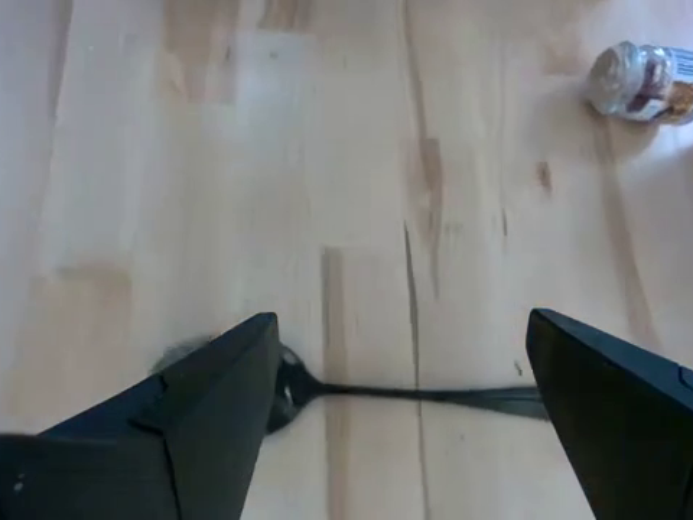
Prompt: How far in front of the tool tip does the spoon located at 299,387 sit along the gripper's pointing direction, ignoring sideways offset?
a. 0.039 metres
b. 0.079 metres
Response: b.

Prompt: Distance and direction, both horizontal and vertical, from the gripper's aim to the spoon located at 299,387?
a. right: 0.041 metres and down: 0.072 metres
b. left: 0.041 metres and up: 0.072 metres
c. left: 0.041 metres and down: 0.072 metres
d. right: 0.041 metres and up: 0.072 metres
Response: c.

